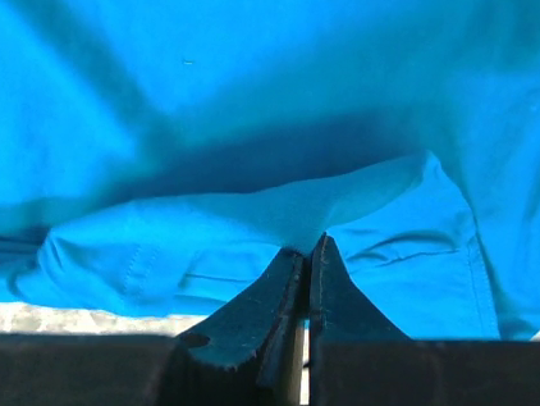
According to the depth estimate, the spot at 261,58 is 19.2 centimetres from the camera.
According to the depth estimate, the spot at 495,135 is 21.0 centimetres from the camera.
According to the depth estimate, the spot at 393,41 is 18.6 centimetres from the camera.
